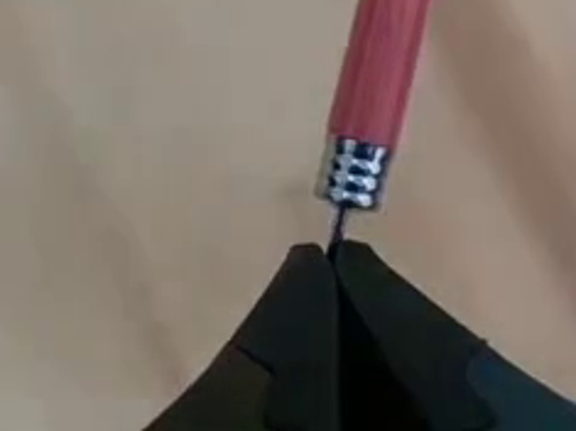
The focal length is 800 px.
Estimate how far from the lens the point at (202, 417) is. -> 63mm.
Can you estimate how far the point at (363, 231) is from the point at (496, 13)? -> 84mm.
What's the distance to the point at (310, 11) from the camera position? -> 239mm.
farther from camera: the point at (381, 329) than the point at (363, 231)? -> No.
does the point at (192, 366) exceed 100mm in distance from the camera -> Yes.
